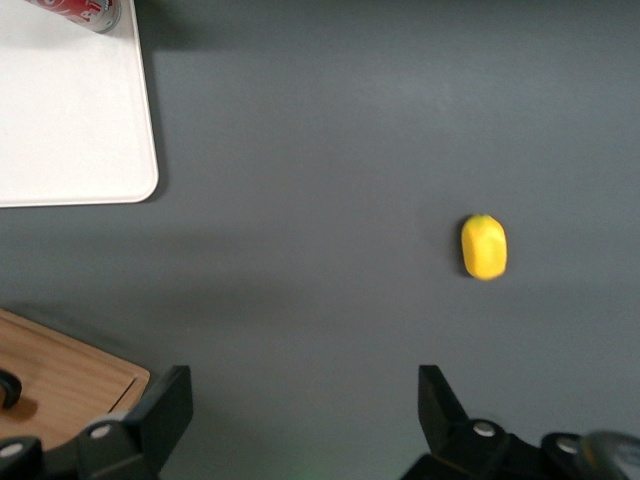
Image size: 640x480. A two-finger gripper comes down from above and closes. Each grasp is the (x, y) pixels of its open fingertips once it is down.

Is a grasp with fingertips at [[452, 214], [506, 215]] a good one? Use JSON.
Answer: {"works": false, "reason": "slips"}

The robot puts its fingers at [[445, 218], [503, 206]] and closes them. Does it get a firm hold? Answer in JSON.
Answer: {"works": false, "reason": "slips"}

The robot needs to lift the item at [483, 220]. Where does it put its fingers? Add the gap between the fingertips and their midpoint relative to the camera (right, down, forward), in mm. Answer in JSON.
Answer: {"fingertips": [[445, 257], [511, 232]], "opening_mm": 87, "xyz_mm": [191, 6, 479]}

